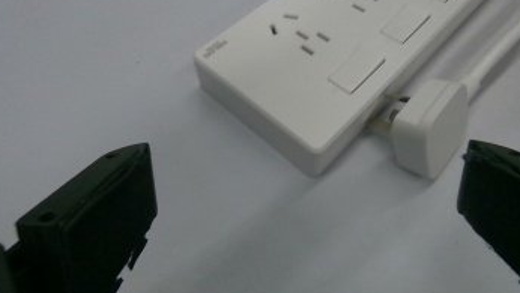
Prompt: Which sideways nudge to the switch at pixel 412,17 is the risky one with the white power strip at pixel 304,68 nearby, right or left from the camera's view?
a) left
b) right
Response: a

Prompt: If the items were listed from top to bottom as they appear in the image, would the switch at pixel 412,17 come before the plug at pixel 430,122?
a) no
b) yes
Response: b

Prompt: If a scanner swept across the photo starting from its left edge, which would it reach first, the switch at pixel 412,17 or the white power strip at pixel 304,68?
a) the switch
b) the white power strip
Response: b

